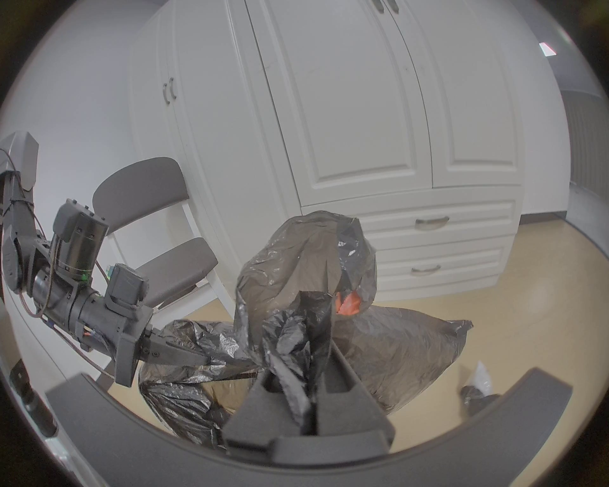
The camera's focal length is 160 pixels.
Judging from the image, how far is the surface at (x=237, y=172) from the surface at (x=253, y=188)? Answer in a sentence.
The distance is about 8.0 cm.

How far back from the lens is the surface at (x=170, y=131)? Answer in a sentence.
I'd say 46.0 cm.

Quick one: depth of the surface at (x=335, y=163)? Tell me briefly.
Roughly 42.2 cm from the viewpoint.

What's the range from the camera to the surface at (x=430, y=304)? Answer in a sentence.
The camera is 53.4 cm from the surface at (x=430, y=304).

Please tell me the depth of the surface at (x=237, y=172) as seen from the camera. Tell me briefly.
Maybe 49.6 cm.

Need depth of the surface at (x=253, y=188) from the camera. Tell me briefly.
Roughly 51.3 cm.

